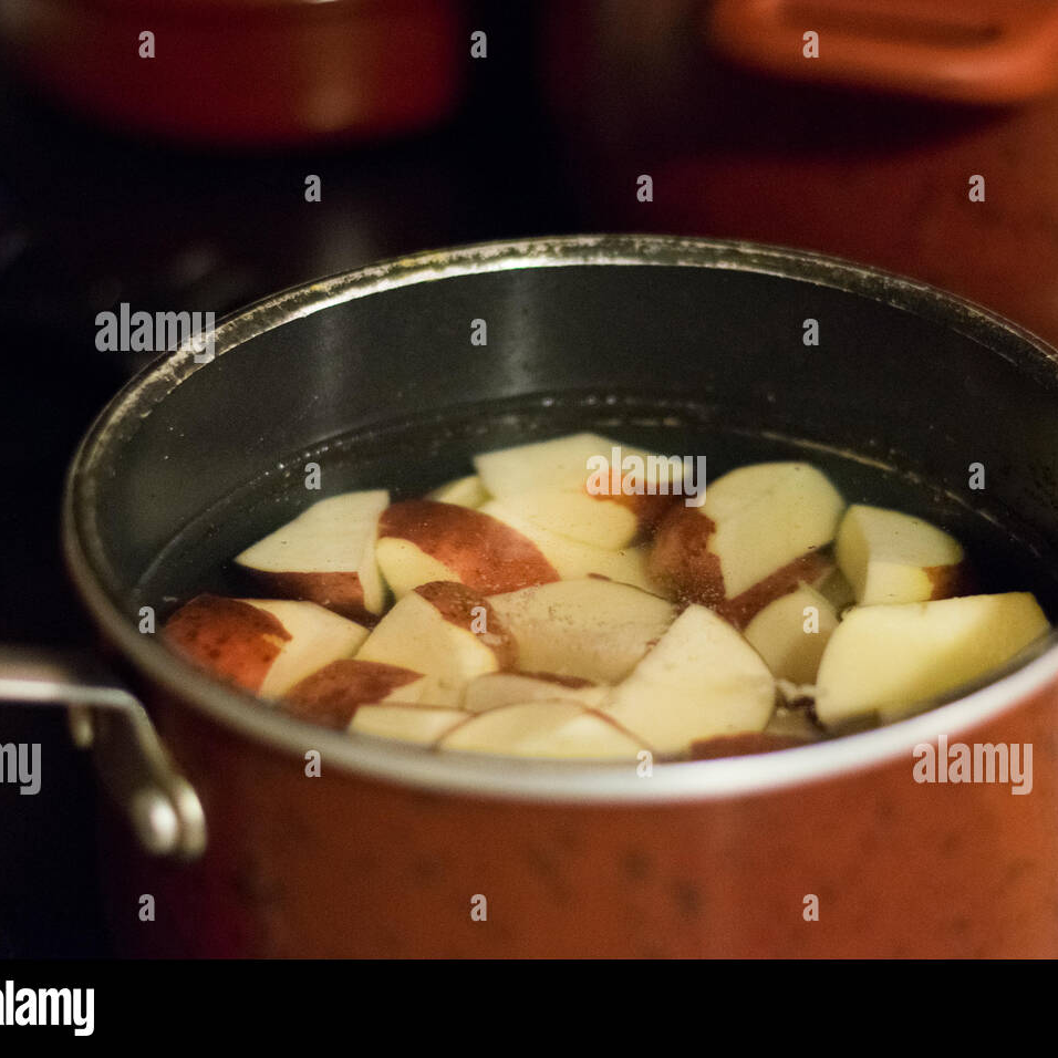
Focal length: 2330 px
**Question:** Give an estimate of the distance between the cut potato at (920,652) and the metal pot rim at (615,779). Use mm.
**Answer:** 97 millimetres

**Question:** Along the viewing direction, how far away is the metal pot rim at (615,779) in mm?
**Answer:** 355 millimetres

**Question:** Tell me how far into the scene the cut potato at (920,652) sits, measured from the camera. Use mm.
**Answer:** 433 millimetres

